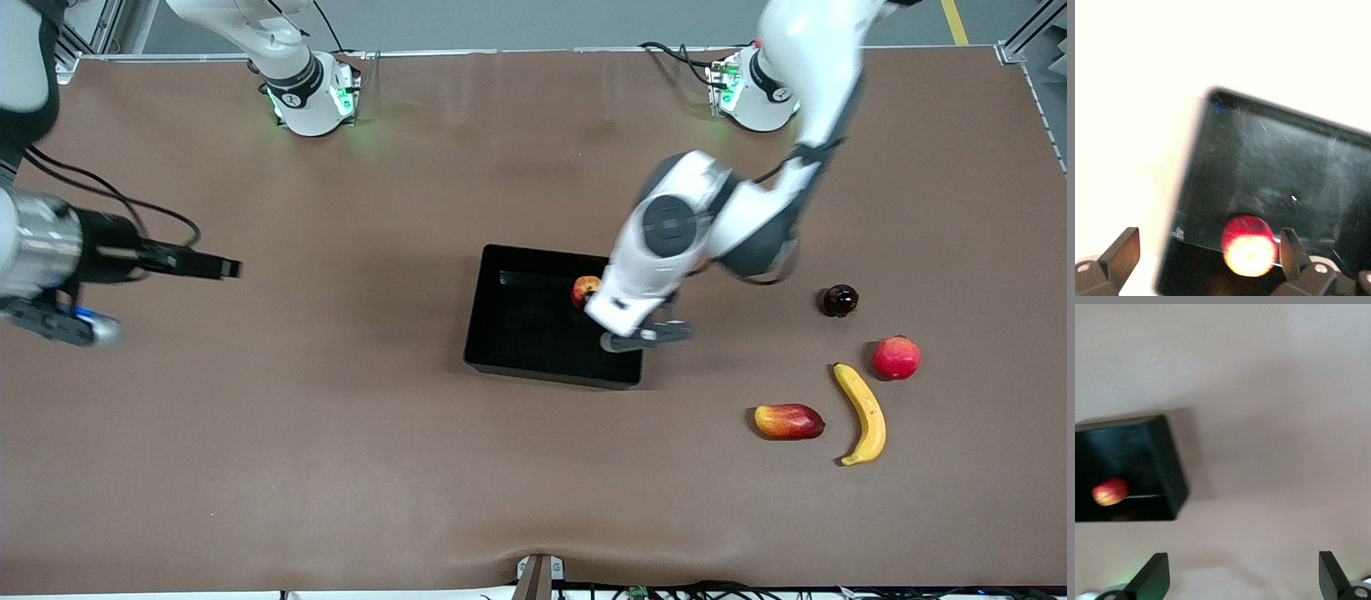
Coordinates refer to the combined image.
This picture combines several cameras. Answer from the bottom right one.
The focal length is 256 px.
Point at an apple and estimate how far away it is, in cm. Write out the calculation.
Position in the image: (1110, 491)
Edge pixels: (1104, 481), (1116, 502)
Size in the image = sqrt((1116 - 1104)**2 + (502 - 481)**2) = 24 px
Physical size ~ 6.3 cm
Depth = focal length * physical size / size in the image = 256 * 6.3 / 24 = 67.2 cm
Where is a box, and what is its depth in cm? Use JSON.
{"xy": [1170, 469], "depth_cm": 58.1}
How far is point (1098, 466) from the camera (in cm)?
67.4
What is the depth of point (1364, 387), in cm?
49.6
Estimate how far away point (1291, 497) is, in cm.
63.2
